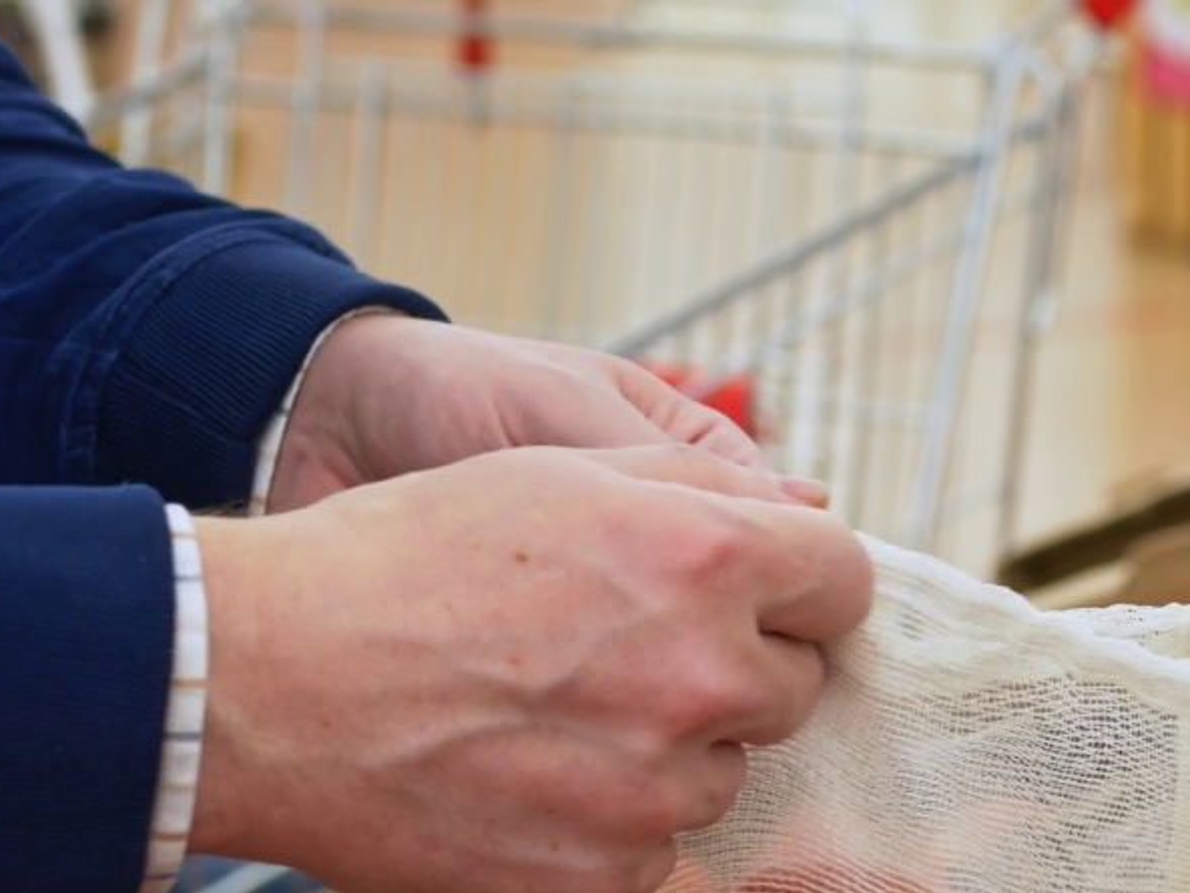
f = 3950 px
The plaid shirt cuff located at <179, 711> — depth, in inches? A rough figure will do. Approximately 34 in.
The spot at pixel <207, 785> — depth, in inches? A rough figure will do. Approximately 34 in.
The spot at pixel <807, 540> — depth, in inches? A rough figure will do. Approximately 36 in.
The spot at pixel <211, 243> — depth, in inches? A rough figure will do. Approximately 41 in.
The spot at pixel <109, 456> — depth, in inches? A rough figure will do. Approximately 41 in.
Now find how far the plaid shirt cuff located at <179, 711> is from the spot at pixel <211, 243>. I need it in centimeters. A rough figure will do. Approximately 23 cm.
